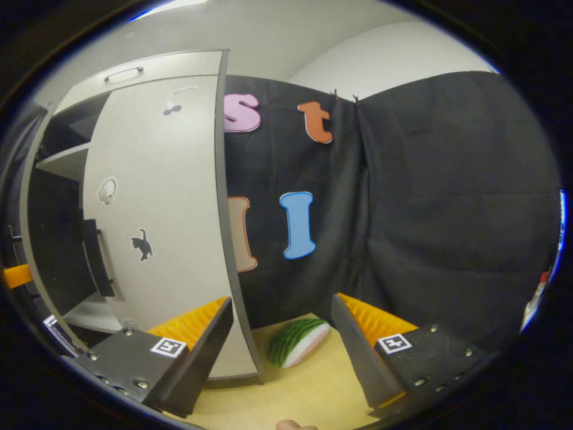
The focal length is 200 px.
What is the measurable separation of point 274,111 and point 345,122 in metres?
0.41

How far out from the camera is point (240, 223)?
2.035ft

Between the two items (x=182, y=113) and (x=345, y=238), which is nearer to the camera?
(x=182, y=113)

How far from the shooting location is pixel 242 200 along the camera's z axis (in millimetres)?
629

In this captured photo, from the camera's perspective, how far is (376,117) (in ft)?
2.78

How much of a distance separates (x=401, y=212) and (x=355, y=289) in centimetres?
50.5

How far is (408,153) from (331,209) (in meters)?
0.48

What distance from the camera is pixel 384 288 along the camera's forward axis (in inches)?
31.91

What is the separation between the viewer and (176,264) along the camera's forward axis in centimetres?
24.3

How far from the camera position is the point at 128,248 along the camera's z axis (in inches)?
8.25

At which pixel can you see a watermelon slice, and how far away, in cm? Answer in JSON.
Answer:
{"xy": [296, 341], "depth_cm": 43.1}

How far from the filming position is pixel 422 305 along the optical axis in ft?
1.97

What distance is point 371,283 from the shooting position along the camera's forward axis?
879 millimetres

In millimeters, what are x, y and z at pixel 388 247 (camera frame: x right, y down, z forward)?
(483, 172, 810)

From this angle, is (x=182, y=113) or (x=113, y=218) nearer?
(x=113, y=218)

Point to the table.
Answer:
(302, 389)

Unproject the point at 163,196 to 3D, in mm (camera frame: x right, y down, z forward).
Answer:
(-180, -31, 239)

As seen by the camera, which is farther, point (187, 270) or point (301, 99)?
point (301, 99)

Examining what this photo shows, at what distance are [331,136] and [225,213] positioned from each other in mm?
760
